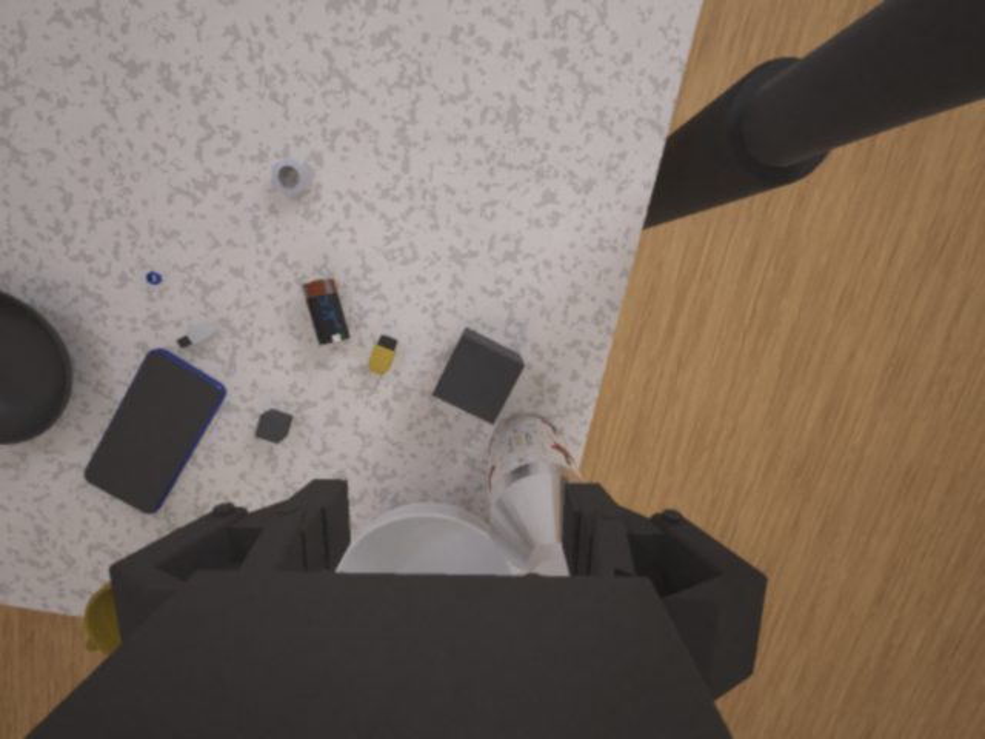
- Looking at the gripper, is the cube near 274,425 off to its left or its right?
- left
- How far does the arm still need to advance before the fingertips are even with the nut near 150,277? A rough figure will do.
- 25 cm
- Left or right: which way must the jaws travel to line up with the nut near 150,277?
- left
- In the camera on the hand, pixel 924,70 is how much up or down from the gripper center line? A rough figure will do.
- 16 cm up
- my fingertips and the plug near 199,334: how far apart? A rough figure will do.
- 34 cm
